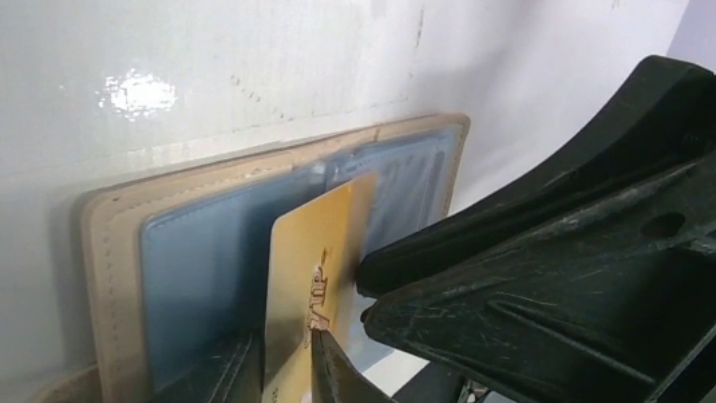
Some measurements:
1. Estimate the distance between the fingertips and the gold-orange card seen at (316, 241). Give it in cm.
The gold-orange card seen at (316, 241) is 2.8 centimeters away.
